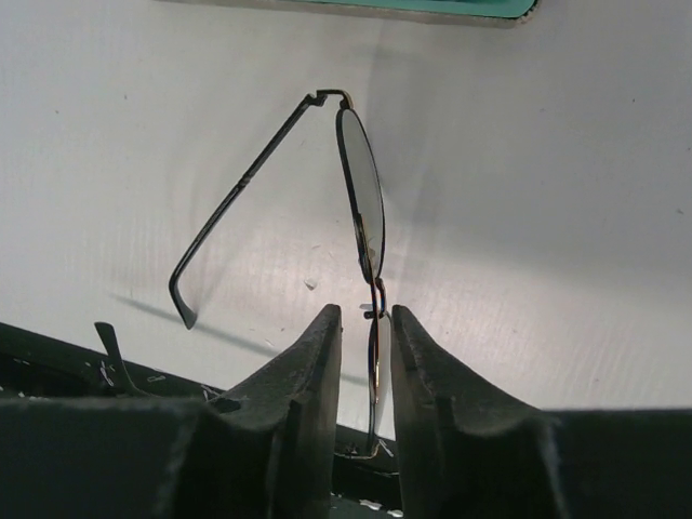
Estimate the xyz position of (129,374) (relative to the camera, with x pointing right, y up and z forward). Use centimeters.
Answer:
(-11.8, -6.3, 25.9)

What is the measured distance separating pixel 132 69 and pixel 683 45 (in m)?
0.218

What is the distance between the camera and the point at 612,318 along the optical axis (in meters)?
0.188

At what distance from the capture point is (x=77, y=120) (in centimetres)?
22.0

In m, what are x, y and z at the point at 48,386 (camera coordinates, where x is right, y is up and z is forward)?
(-0.171, -0.073, 0.274)

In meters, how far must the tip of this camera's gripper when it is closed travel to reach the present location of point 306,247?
0.070

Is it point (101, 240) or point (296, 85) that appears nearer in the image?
point (296, 85)

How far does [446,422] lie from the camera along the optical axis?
59 mm

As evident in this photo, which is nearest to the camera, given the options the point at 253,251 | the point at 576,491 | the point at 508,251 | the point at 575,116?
the point at 576,491

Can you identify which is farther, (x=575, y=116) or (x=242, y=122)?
(x=242, y=122)

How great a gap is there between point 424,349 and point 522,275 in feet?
0.350

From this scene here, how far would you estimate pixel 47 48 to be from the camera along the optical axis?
0.213 metres

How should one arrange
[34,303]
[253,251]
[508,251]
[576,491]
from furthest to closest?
[34,303]
[253,251]
[508,251]
[576,491]

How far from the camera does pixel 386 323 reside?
212 mm

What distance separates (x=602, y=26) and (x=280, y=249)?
0.155 m

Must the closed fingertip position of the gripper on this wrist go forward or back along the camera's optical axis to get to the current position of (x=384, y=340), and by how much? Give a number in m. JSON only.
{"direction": "forward", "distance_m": 0.066}

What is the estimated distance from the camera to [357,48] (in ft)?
0.597

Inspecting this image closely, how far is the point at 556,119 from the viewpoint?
0.564ft

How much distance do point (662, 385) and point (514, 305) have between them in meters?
0.072

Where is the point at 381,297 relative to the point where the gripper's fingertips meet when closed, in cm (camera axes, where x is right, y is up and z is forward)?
(1.0, 0.0, 5.9)

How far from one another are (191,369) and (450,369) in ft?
0.617

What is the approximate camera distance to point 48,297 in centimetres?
25.4

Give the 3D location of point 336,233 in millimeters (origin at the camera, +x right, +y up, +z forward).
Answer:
(-4, 12, 206)

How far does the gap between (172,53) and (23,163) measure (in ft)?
0.325

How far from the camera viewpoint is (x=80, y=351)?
26.2 centimetres

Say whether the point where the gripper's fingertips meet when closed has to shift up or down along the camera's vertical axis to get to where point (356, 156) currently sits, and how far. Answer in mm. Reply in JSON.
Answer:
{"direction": "up", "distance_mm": 60}

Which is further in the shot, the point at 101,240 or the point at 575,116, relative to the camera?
the point at 101,240
